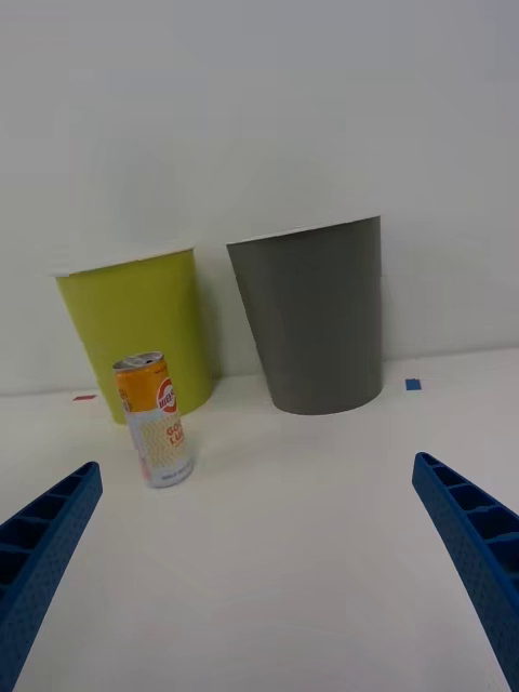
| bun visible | no |
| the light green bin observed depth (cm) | 55.1 |
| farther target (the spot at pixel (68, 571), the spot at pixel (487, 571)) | spot at pixel (68, 571) |
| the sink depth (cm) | not in this picture |
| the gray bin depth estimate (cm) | 49.5 |
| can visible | yes |
